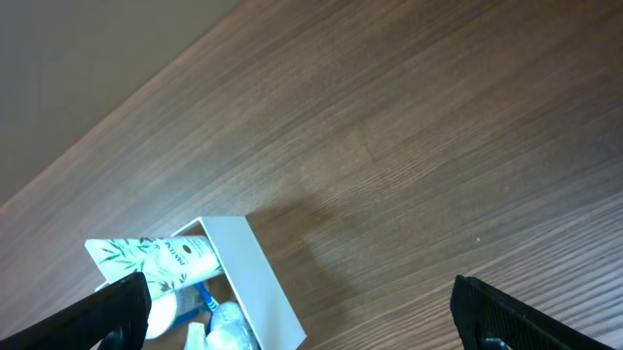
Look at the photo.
Input: What depth would a depth sensor at the camera report for the spot at (361, 173)?
Output: roughly 16 inches
Input: Can you measure the spot at (373, 148) to the spot at (494, 209)?
Output: roughly 6 inches
Input: I'm trying to tell which is farther from the camera, the spot at (365, 23) or the spot at (267, 329).
Output: the spot at (365, 23)
Input: Not the pixel distance, the real one: how far is the spot at (600, 306) from the spot at (231, 266)?
Output: roughly 15 inches
Input: What is the distance between the camera and the spot at (494, 209)?
Output: roughly 14 inches
Input: What depth does the camera see the spot at (373, 148) at?
Output: roughly 16 inches
